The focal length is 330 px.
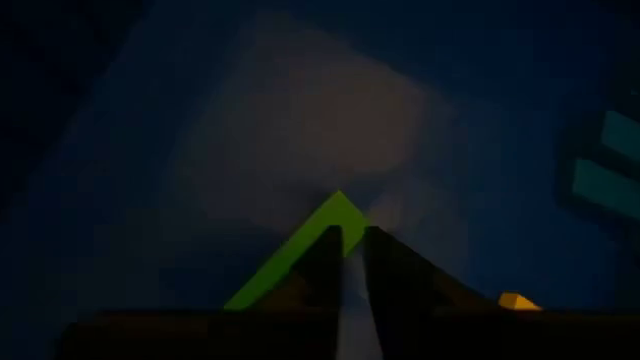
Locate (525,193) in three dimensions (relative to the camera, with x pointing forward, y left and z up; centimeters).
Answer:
(21.6, -13.7, -0.9)

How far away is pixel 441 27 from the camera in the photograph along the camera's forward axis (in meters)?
0.230

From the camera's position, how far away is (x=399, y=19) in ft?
0.745

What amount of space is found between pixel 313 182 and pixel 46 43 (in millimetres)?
141

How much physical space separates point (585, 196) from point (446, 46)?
0.455 ft

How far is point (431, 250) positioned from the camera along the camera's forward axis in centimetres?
19.8

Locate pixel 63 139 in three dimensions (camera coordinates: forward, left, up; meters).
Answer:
(0.169, 0.132, 0.021)

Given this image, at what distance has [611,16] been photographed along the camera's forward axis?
0.254 m

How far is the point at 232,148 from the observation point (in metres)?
0.188

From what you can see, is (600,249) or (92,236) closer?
(92,236)

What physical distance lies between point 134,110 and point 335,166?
11.6cm

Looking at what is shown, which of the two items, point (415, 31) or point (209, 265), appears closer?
point (209, 265)

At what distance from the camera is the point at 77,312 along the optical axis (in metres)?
0.156

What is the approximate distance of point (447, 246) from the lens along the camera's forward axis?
20.0cm

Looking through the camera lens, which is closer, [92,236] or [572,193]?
[92,236]

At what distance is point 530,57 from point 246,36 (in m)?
0.202

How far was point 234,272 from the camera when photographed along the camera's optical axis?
174 mm

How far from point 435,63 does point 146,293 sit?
0.223 m

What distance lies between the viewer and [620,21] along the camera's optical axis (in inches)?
10.05

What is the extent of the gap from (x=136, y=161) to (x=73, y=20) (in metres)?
0.070

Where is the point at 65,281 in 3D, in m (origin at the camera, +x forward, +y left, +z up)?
(0.158, 0.122, -0.049)
